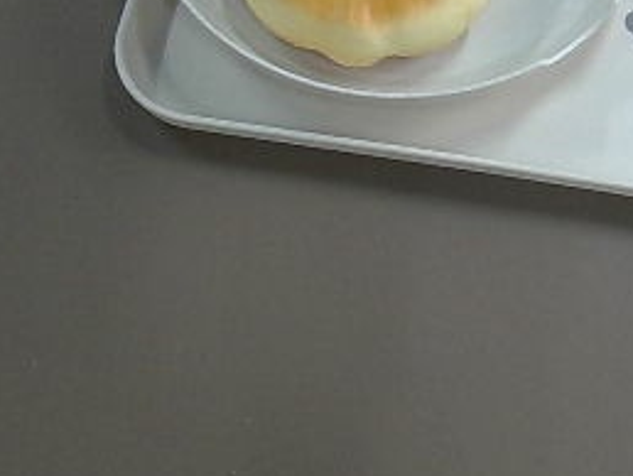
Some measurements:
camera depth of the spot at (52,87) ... 0.45 metres.
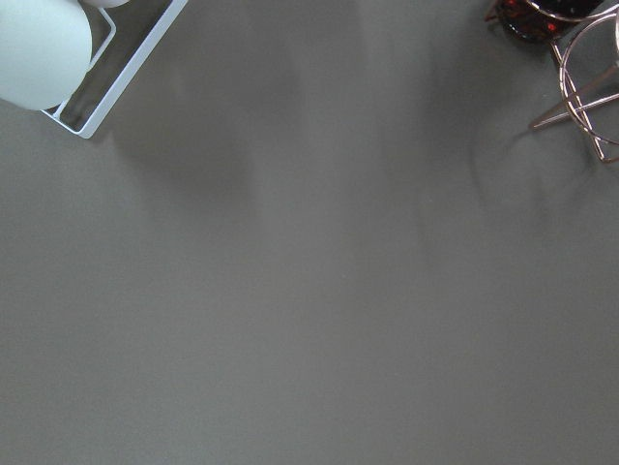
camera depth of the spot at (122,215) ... 0.35 metres.
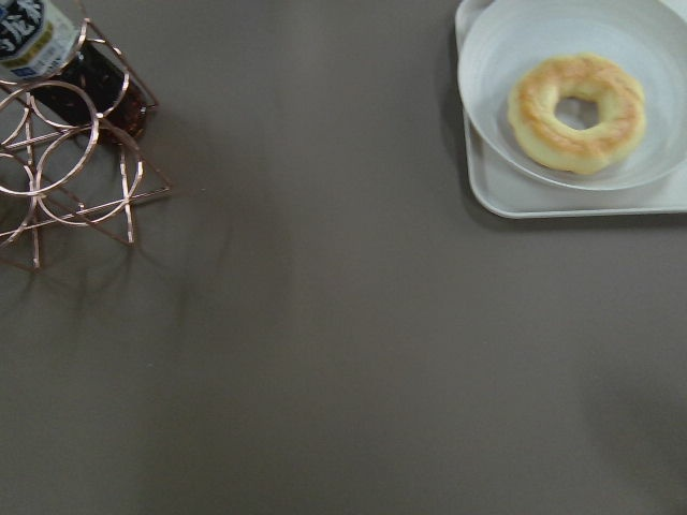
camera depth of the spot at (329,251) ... 0.42 metres.
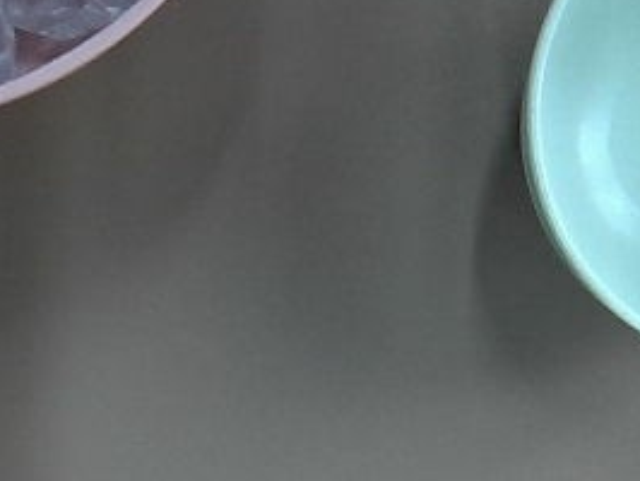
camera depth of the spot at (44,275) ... 0.34 metres.
